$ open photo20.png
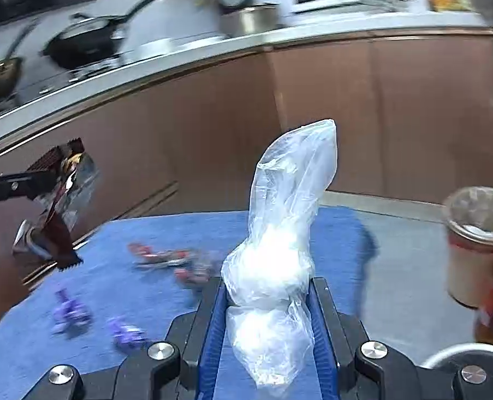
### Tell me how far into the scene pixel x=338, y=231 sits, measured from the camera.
Approx. 52.4 cm.

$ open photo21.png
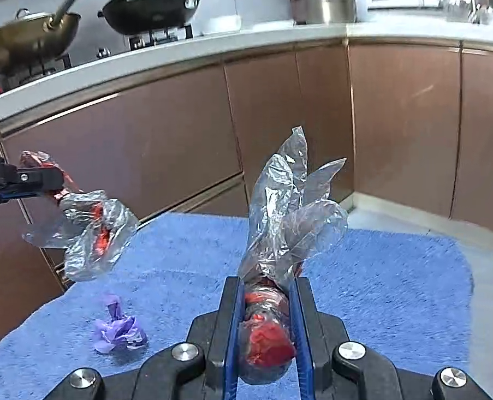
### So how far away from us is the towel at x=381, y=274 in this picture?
Approx. 42.8 cm.

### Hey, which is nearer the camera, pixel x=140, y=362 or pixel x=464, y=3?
Pixel x=140, y=362.

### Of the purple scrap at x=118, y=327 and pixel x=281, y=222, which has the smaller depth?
Pixel x=281, y=222.

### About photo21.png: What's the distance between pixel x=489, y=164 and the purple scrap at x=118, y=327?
Approx. 115.3 cm.

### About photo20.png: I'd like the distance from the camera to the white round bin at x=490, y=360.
Approx. 42.1 cm.

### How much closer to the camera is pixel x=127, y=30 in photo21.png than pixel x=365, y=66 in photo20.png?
14.9 cm.

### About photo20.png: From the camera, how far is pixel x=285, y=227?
Approx. 12.3 cm.

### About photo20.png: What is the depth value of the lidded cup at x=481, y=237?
Approx. 66.4 cm.

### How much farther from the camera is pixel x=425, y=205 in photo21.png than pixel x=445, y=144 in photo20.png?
16.6 cm.

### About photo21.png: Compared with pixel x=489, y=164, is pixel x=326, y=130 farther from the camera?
Yes.

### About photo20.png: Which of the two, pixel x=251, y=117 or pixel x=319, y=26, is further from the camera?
Pixel x=251, y=117.

